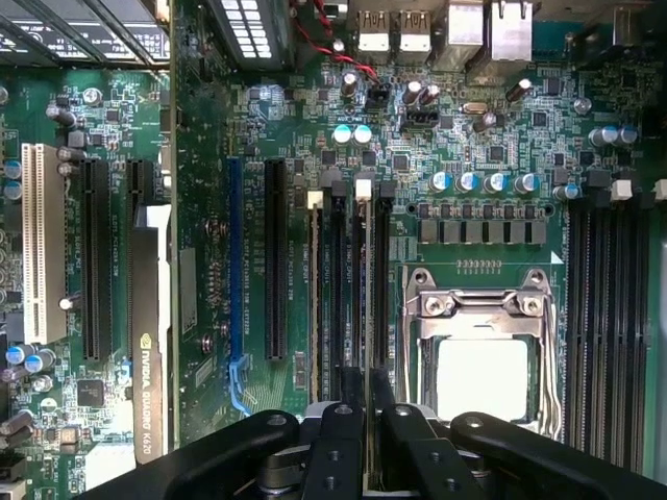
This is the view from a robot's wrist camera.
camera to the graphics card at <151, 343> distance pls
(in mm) Around 121 mm
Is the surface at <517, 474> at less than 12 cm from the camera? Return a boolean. True
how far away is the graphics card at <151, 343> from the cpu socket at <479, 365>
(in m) Around 0.14 m
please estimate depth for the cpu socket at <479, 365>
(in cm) Around 19 cm
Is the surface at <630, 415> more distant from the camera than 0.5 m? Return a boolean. False
